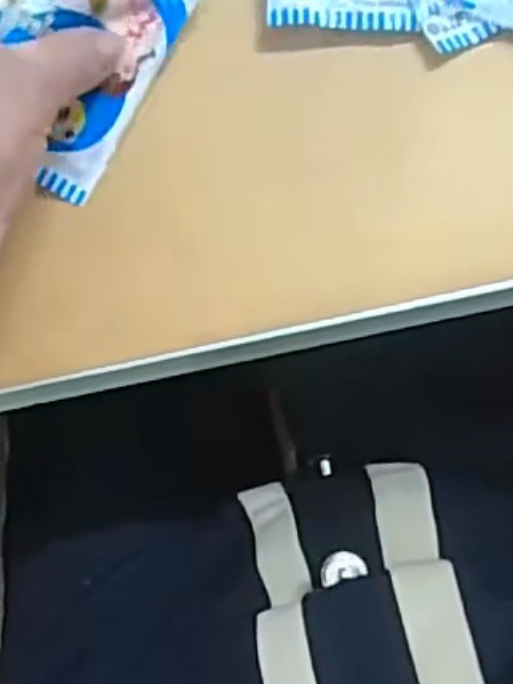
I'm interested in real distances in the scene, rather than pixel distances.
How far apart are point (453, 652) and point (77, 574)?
256 mm

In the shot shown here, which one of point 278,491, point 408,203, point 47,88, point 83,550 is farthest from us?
point 83,550

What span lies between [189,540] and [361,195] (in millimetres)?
209

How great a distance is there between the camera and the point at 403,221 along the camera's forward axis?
0.36 m

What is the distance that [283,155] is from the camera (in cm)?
37.4

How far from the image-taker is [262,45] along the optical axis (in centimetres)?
37.3

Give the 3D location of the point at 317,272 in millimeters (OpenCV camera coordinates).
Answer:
(24, -28, 370)

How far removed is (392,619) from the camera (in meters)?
0.33

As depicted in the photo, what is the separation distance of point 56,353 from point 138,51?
12.4cm

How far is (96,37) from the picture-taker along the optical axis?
1.110 ft

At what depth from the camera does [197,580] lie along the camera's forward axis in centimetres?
45.3

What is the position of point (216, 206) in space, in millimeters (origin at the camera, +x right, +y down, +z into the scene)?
(-16, -55, 375)

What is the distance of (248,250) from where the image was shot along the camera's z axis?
374mm

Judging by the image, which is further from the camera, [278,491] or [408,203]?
[278,491]

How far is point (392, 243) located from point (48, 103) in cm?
14.1

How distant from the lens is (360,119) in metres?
0.37

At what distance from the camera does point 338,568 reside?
365mm

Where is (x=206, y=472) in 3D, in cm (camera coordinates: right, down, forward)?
(-2.7, 7.0, 49.5)

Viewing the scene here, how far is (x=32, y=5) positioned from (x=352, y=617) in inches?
9.81

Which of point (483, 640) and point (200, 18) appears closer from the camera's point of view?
point (483, 640)

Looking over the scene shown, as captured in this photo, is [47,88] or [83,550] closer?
[47,88]

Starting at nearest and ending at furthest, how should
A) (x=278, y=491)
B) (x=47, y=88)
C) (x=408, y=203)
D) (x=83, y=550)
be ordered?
(x=47, y=88), (x=408, y=203), (x=278, y=491), (x=83, y=550)

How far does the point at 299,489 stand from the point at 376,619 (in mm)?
127
